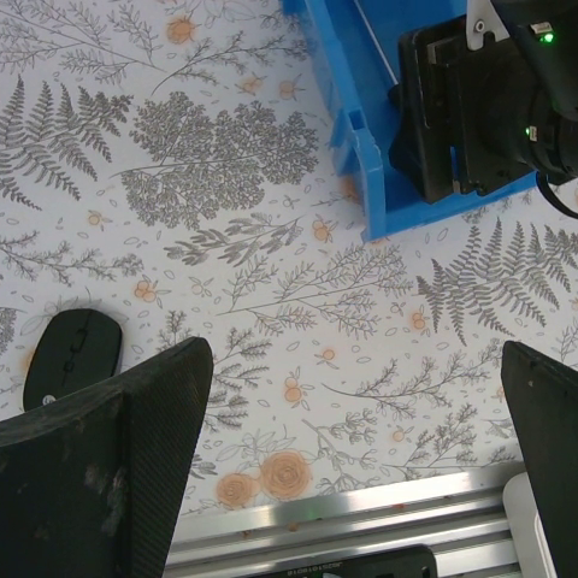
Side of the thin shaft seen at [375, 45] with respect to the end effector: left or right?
right
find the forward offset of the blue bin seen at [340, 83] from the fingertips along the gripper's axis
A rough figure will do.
~19 cm
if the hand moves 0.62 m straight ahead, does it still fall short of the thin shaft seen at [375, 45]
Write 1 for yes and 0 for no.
0
